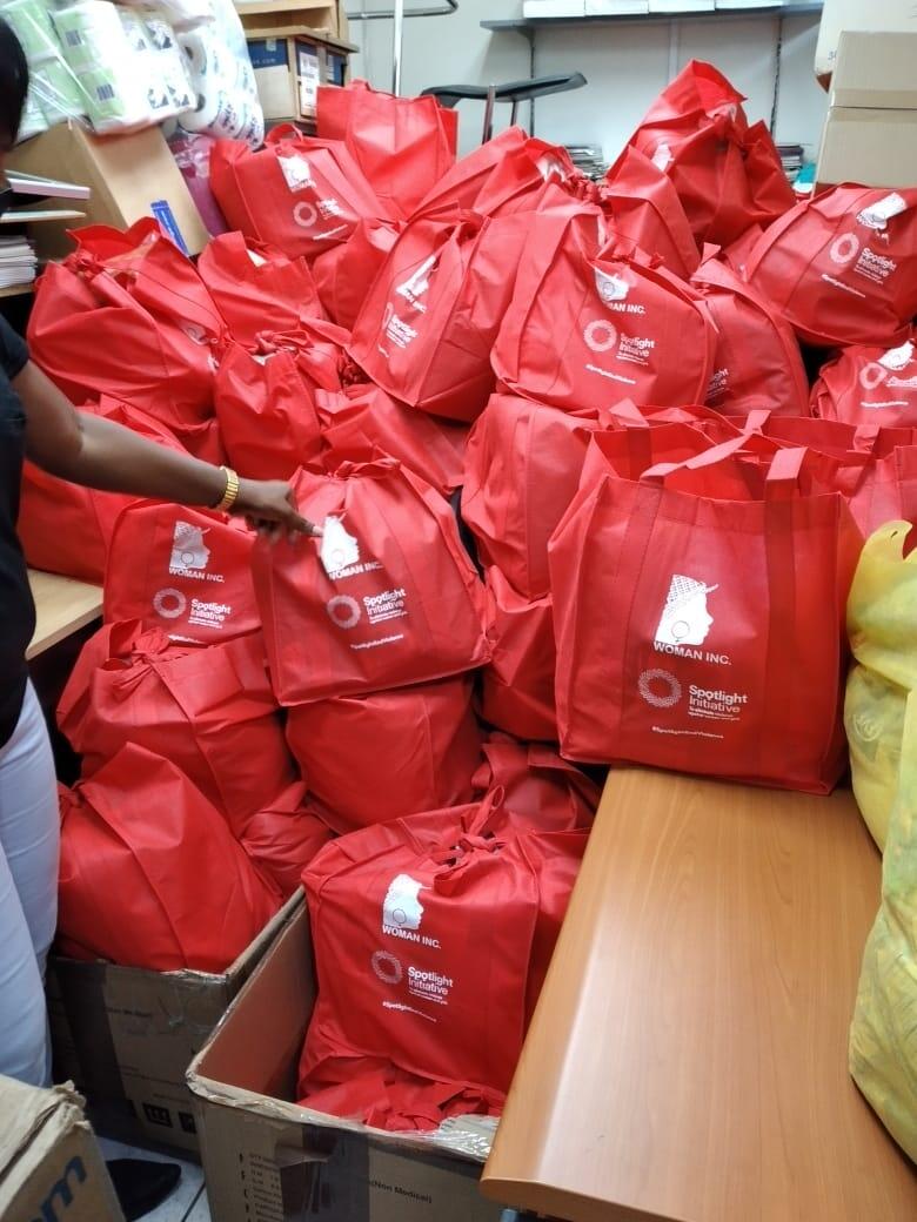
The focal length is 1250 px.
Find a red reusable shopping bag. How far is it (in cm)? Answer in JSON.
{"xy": [707, 618], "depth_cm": 148.3}
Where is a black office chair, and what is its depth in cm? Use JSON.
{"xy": [506, 94], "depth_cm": 317.9}
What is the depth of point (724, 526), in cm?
148.0
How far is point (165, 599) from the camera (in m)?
1.899
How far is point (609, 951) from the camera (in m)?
1.330
